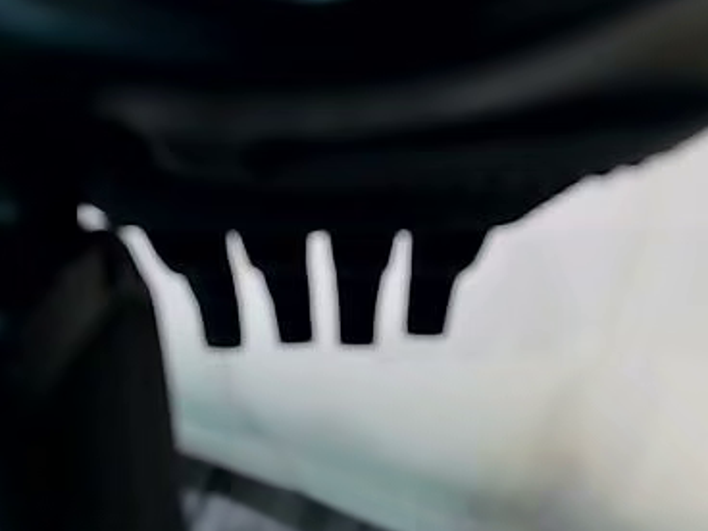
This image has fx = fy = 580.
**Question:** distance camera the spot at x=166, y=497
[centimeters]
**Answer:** 7.2 centimeters.

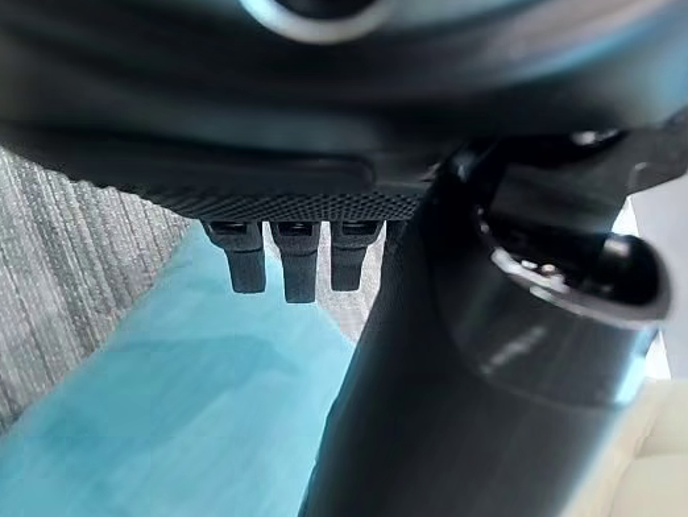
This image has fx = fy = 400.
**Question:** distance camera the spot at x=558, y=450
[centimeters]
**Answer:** 6.2 centimeters.

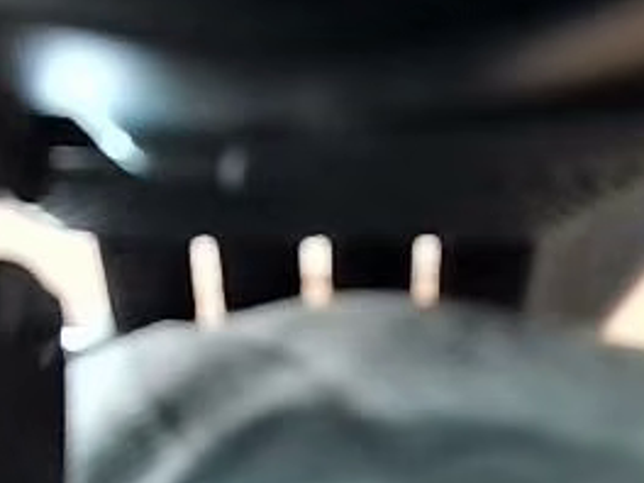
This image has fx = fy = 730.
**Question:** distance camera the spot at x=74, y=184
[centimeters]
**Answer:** 7.8 centimeters.

